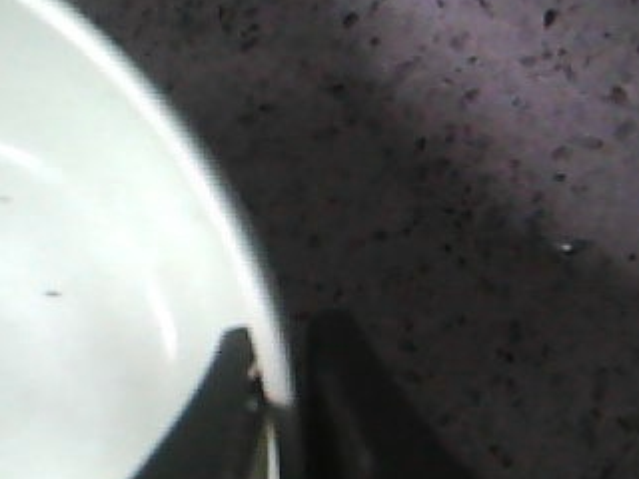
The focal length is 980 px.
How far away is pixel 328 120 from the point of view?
0.554 ft

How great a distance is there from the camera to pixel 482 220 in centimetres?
16.5

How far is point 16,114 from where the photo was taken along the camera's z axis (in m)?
0.15

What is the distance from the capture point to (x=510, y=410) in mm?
166

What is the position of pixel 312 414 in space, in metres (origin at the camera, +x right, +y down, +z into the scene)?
(-0.001, 0.018, 0.106)

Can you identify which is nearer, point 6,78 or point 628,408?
point 6,78

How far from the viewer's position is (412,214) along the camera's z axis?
16.7 cm

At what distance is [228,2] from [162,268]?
5.0 cm

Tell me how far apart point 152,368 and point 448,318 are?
4.9 cm

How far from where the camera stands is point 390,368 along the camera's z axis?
10.1cm

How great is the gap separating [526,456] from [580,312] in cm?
2.5

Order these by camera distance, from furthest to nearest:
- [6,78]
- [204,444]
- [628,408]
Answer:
[628,408] → [6,78] → [204,444]

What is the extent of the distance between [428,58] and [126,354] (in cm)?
7.0

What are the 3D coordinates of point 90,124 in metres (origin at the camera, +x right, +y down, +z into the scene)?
(-0.034, -0.017, 0.143)

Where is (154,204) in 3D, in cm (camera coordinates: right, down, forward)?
(-2.5, -0.5, 14.6)

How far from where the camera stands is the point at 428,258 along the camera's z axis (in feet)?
0.55

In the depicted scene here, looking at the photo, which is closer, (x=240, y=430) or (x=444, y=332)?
(x=240, y=430)

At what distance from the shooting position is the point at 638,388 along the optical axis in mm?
161

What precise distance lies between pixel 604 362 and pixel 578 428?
0.037ft

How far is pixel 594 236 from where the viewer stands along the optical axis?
161 millimetres

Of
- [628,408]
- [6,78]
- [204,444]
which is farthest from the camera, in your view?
[628,408]

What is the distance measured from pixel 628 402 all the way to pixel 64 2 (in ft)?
0.39

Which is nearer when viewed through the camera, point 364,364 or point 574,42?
point 364,364
